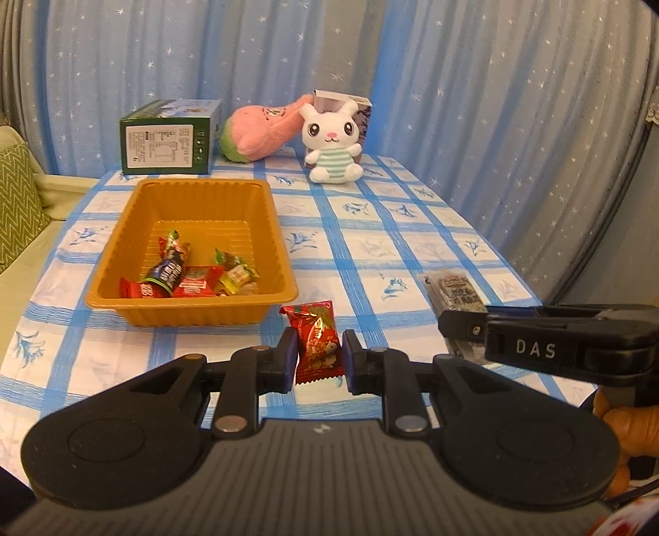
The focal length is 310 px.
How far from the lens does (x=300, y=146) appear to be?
0.813m

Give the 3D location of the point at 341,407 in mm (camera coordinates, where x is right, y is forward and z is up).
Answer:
(20, 273, -141)

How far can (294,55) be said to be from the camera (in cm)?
78.7

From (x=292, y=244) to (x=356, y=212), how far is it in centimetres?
17.4

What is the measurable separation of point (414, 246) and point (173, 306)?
411 millimetres

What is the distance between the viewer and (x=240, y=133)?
0.628 m

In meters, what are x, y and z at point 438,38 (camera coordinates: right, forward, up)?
(0.348, 0.692, 0.662)

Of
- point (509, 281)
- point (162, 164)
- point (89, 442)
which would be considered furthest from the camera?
point (162, 164)

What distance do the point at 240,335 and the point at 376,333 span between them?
0.519ft

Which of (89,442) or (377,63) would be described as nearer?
(89,442)

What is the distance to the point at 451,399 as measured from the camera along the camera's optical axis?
0.071 meters

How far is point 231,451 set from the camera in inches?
1.99

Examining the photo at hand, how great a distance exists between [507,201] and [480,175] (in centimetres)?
20.3

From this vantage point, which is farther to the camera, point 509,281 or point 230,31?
point 230,31

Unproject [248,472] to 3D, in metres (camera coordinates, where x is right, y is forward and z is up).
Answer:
(-0.013, 0.045, -0.039)

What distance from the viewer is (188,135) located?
1.797 feet

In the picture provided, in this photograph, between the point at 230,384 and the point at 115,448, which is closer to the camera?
the point at 115,448

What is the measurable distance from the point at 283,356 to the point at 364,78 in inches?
34.97

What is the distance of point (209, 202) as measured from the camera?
46.3cm

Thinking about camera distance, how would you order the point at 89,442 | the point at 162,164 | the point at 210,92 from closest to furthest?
the point at 89,442 < the point at 162,164 < the point at 210,92

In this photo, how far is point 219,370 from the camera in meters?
0.090

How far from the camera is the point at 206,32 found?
710 millimetres

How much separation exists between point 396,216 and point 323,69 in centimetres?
49.0
